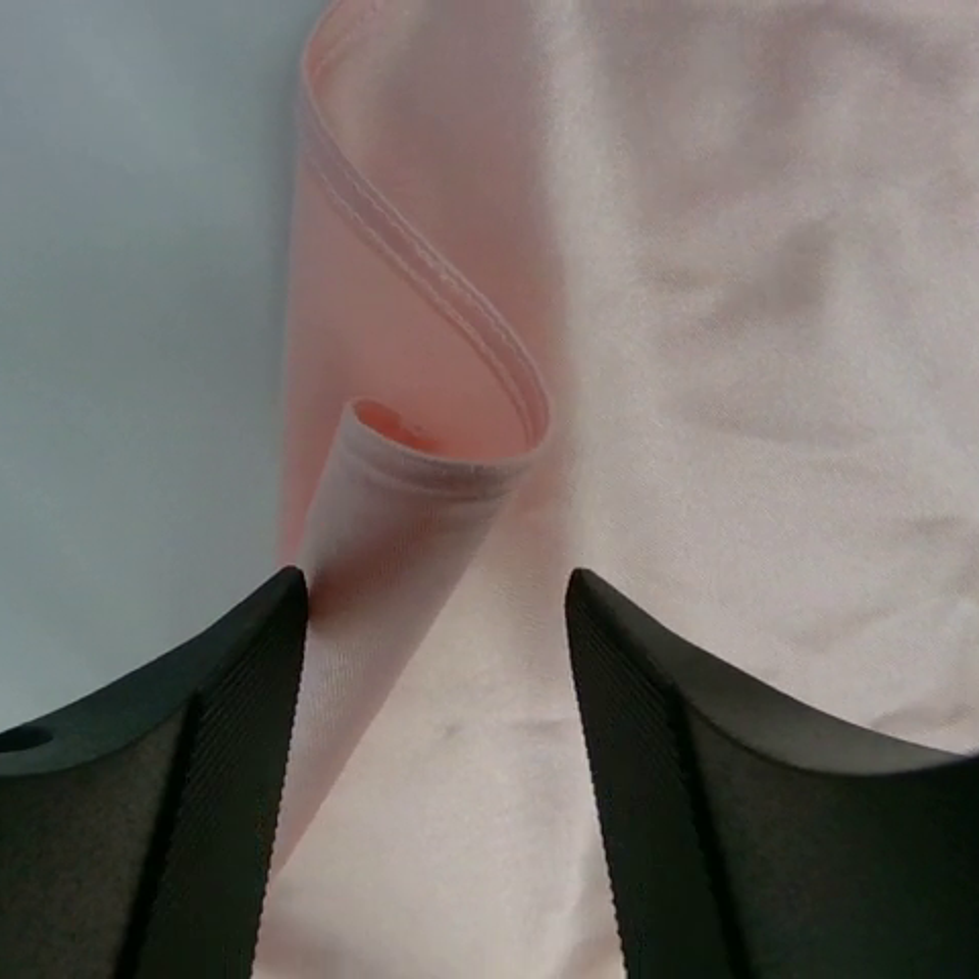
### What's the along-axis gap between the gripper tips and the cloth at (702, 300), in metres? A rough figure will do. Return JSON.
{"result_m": 0.05}

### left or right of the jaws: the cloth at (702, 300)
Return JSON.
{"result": "right"}

